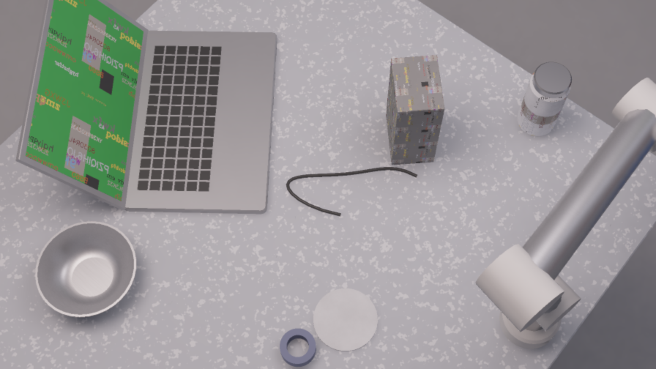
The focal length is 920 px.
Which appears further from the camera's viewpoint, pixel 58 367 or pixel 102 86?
pixel 102 86

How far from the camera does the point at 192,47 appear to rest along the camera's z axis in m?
1.518

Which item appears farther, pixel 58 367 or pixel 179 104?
pixel 179 104

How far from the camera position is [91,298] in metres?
1.350

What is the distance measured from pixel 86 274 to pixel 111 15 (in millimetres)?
417

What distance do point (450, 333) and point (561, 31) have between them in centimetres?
138.8

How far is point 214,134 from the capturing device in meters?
1.452

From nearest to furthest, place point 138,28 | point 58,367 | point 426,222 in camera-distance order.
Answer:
point 58,367 → point 426,222 → point 138,28

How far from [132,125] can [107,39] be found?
142 millimetres

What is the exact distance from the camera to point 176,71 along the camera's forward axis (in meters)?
1.500

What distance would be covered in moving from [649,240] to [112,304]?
142.3 centimetres

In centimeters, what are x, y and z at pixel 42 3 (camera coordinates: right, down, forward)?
(-79.2, -50.2, 253.6)

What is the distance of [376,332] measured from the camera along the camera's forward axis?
4.354 feet

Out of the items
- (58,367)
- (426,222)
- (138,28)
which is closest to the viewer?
(58,367)

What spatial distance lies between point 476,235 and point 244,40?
0.502m

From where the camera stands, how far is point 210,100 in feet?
4.844

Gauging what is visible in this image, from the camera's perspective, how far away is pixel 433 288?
4.440ft

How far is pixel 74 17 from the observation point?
1.396 meters

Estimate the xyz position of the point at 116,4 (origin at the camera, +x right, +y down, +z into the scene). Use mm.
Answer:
(-586, -499, 2532)

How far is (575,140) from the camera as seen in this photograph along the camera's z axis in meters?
1.452

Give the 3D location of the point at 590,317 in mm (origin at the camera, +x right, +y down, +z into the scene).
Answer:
(615, 311, 2144)

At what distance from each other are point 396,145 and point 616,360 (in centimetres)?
102.7

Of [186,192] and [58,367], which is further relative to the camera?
[186,192]
